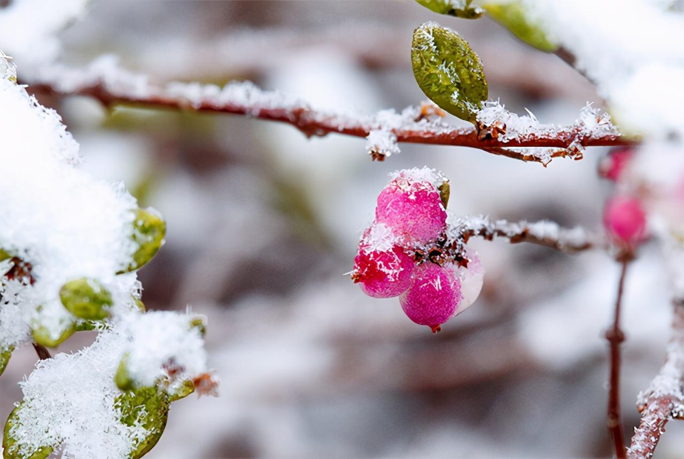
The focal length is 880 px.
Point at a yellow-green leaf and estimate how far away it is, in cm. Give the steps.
Pixel: (448, 70)
Edges: (420, 26), (476, 116)
Size in pixels = √((476 − 420)² + (116 − 26)²) = 106 px
Actual size ≈ 1.3 cm
Depth = focal length × actual size ÷ size in pixels = 880 × 1.3 ÷ 106 = 10.8 cm
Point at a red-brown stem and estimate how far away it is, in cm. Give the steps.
Pixel: (355, 128)
Edges: (35, 87), (634, 141)
Size in pixels = √((634 − 35)² + (141 − 87)²) = 601 px
Actual size ≈ 9.3 cm
Depth = focal length × actual size ÷ size in pixels = 880 × 9.3 ÷ 601 = 13.6 cm
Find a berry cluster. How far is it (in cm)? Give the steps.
Pixel: (406, 246)
Edges: (395, 173), (436, 330)
Size in pixels = √((436 − 395)² + (330 − 173)²) = 162 px
Actual size ≈ 2.1 cm
Depth = focal length × actual size ÷ size in pixels = 880 × 2.1 ÷ 162 = 11.4 cm
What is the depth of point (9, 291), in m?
0.106
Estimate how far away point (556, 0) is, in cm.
11.9
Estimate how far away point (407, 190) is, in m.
0.113
